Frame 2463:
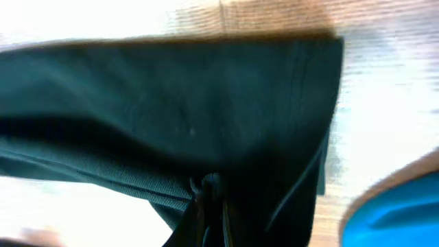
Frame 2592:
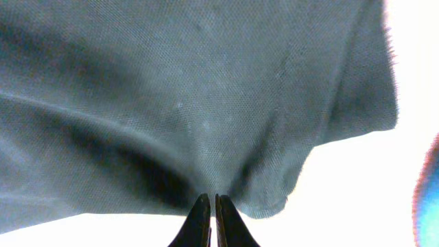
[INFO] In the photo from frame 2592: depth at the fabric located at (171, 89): 9.4 cm.
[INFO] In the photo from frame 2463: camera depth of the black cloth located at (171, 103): 15.5 cm.
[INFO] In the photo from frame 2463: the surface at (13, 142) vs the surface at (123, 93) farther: The surface at (13, 142).
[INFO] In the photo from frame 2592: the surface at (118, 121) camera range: 9.9 cm.
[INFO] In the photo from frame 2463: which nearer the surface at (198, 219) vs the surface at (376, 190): The surface at (198, 219).
